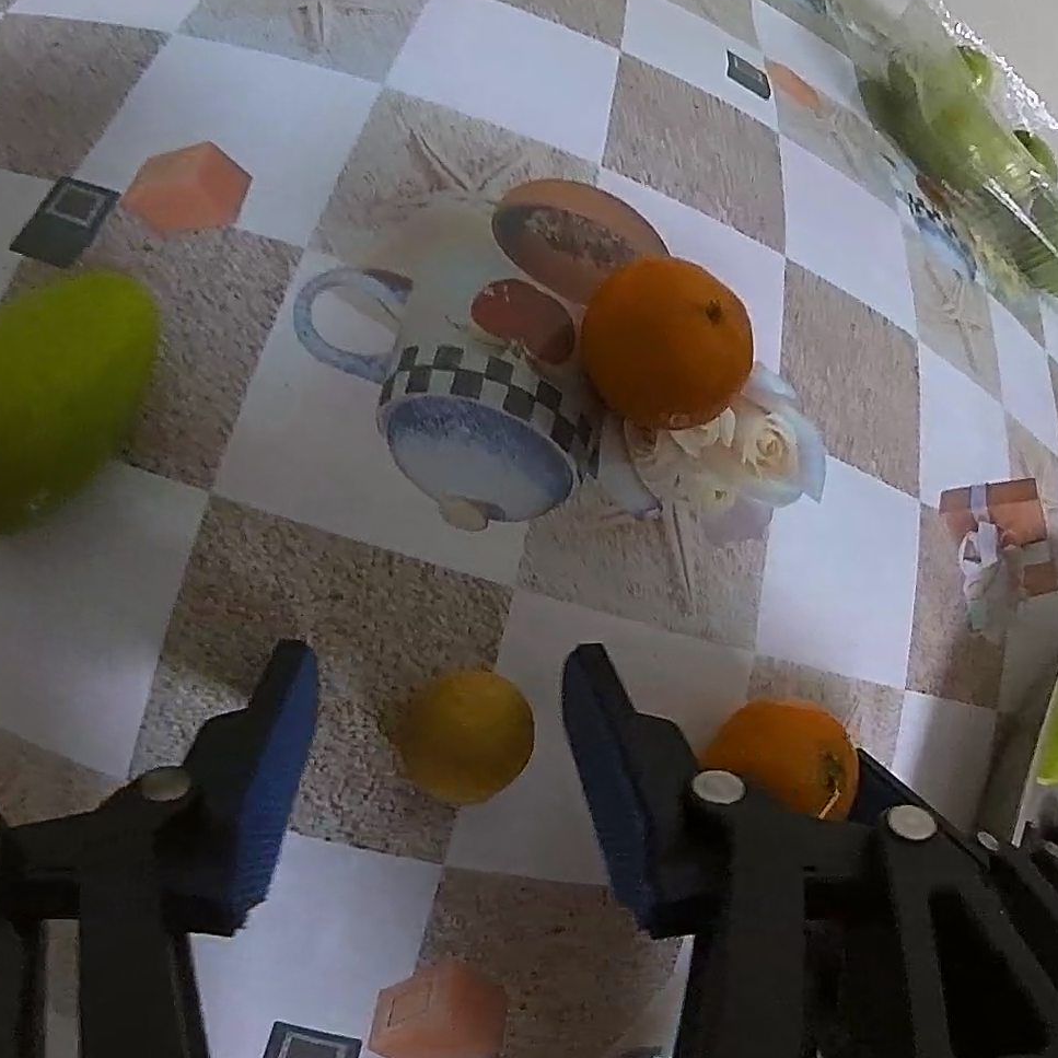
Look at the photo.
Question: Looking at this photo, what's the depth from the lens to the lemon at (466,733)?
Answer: Maybe 11.0 centimeters.

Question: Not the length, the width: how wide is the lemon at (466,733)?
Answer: I'd say 2.6 centimeters.

